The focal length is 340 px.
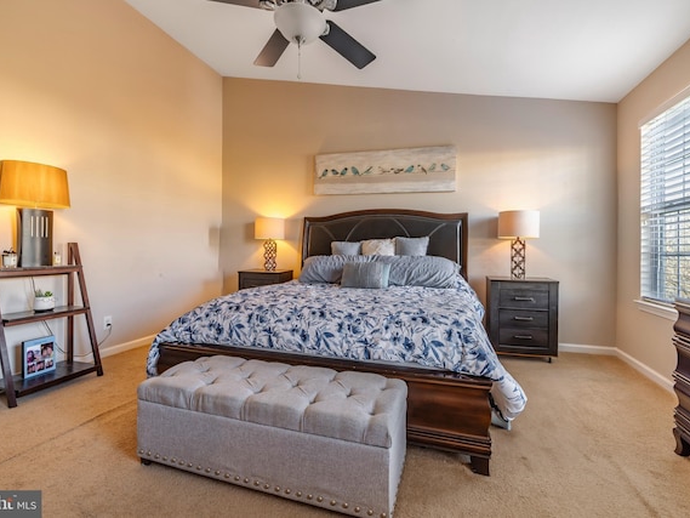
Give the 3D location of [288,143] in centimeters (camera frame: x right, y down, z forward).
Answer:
(-74, -149, 442)

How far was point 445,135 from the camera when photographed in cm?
390

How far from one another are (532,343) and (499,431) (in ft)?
4.96

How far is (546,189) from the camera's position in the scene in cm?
364

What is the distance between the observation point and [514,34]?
2.71m

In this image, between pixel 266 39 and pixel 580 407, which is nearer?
pixel 580 407

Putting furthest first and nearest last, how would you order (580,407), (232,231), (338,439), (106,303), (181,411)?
(232,231)
(106,303)
(580,407)
(181,411)
(338,439)

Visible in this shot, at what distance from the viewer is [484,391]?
5.32ft

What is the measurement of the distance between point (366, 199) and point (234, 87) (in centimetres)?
239

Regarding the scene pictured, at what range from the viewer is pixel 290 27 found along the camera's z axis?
220 centimetres

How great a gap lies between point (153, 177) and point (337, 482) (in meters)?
3.56

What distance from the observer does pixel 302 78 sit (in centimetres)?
421

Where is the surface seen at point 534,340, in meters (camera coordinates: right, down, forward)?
(1.80, 0.77, 3.24)

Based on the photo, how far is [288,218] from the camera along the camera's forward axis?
4.44 meters

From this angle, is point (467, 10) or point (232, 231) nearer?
point (467, 10)

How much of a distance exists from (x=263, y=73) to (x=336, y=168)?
1518mm

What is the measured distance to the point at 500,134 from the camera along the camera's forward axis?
12.3 ft

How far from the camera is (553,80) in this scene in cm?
325

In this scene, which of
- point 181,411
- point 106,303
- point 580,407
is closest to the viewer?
point 181,411

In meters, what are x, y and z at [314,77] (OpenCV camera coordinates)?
(-0.36, -2.19, 4.09)

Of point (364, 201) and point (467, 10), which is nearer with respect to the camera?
point (467, 10)

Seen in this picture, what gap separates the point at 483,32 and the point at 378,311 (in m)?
2.45

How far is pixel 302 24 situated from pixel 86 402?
114 inches
